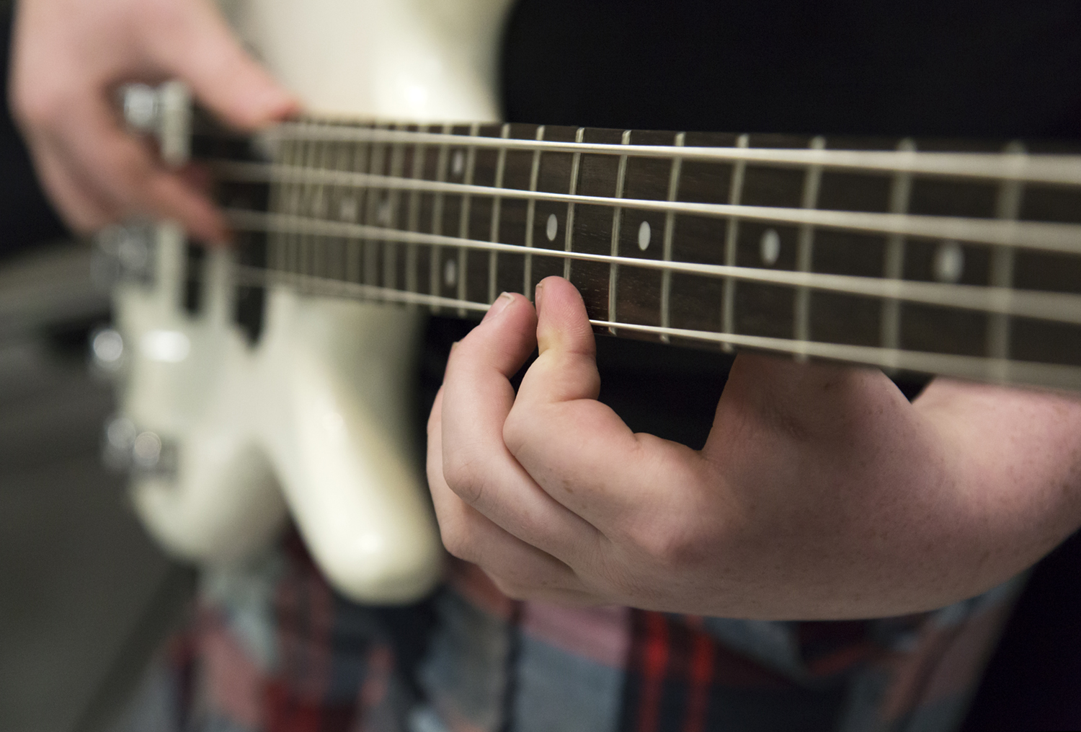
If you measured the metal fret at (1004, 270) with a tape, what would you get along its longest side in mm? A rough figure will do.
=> 45
